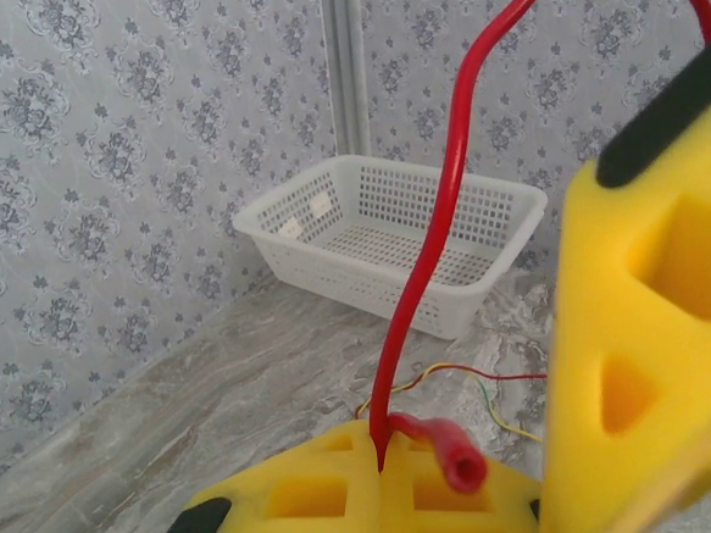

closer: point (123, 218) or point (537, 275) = point (123, 218)
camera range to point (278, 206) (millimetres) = 685
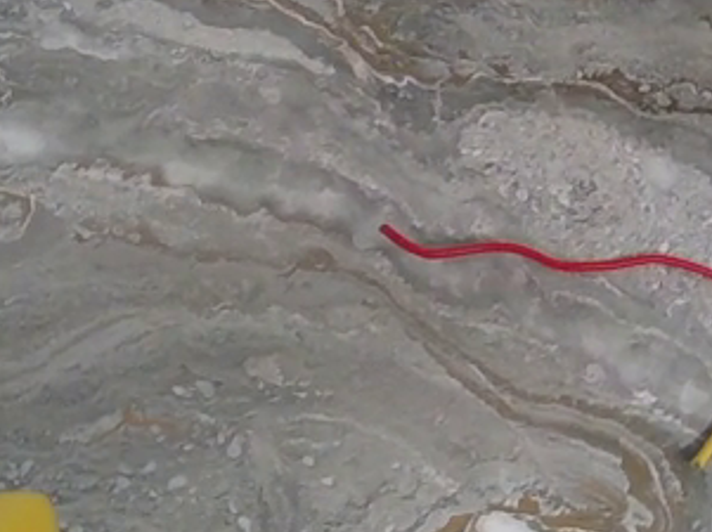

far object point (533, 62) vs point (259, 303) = point (533, 62)
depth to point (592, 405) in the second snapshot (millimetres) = 250
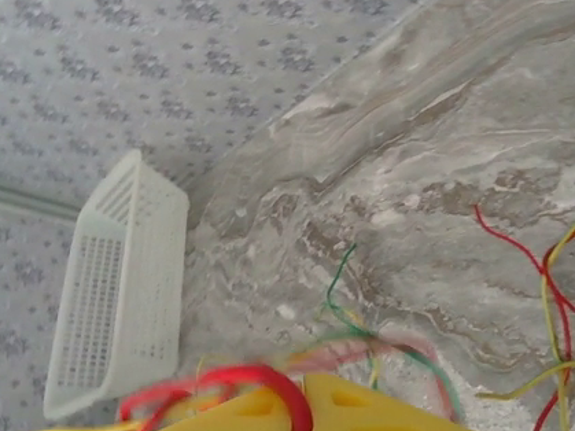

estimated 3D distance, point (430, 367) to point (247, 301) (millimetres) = 273
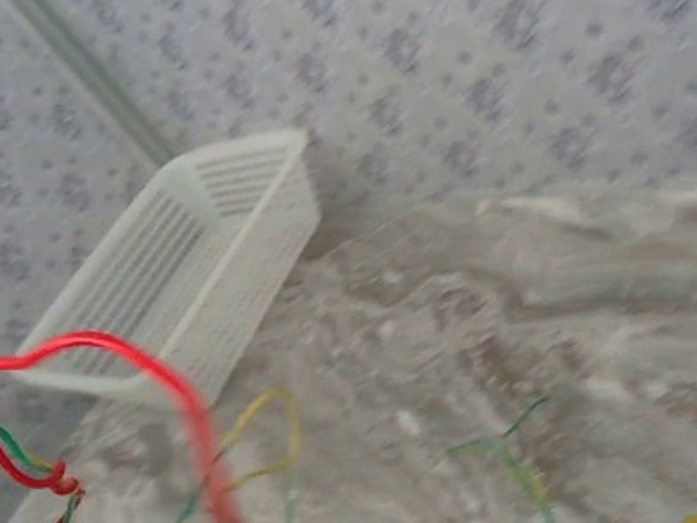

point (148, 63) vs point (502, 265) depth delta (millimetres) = 213
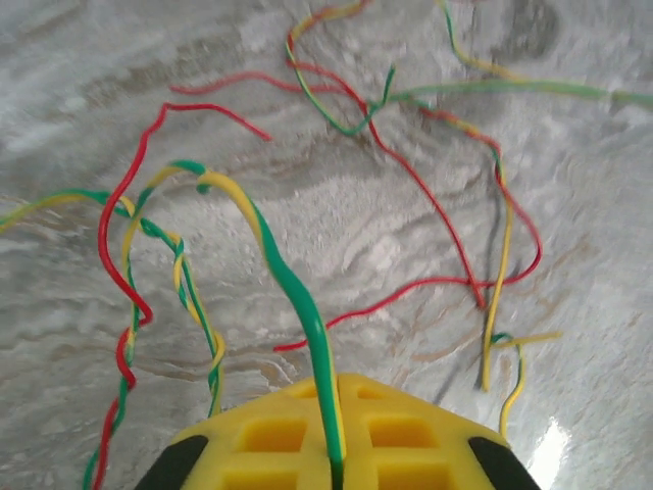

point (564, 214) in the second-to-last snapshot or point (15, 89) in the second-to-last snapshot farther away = point (15, 89) in the second-to-last snapshot
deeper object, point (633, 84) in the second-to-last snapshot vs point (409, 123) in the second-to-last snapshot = point (409, 123) in the second-to-last snapshot
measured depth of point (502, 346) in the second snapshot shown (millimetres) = 255
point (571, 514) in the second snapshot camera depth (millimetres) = 237
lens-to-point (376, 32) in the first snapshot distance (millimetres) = 683
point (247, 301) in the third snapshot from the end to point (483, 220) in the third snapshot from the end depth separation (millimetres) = 231
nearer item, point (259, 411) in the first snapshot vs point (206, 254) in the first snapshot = point (259, 411) in the first snapshot
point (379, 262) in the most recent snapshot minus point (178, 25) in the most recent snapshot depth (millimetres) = -71
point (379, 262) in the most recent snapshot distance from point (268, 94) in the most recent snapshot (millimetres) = 144
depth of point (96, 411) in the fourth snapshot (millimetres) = 800
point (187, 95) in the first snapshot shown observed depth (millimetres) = 540
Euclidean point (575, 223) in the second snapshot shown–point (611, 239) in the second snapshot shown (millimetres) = 12
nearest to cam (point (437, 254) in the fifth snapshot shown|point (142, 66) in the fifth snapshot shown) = point (437, 254) in the fifth snapshot shown
